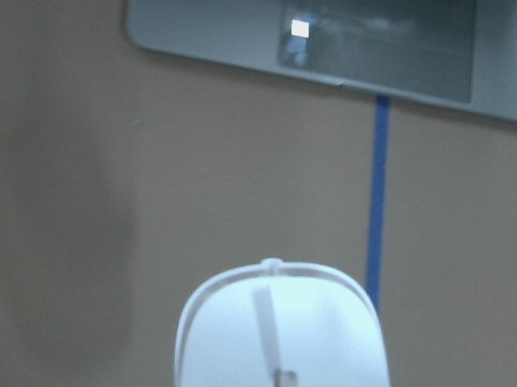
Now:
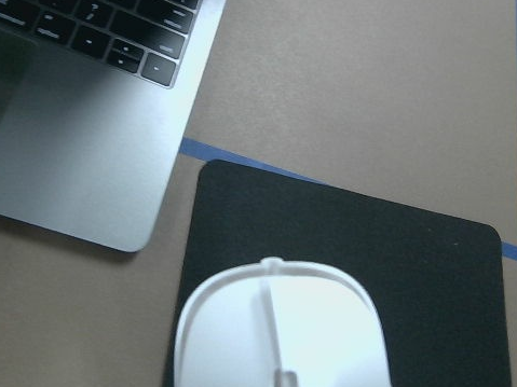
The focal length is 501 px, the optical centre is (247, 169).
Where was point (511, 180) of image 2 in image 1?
out of view
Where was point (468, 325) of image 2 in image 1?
out of view
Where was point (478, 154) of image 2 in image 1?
out of view
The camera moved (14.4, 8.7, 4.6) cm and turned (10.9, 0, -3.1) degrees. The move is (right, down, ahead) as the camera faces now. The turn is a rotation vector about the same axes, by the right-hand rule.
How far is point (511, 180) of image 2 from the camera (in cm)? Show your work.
In image 1: out of view, so can't triangulate
Depth ≈ 35.2 cm
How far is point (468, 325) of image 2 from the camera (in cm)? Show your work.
In image 1: out of view, so can't triangulate
Depth ≈ 30.0 cm
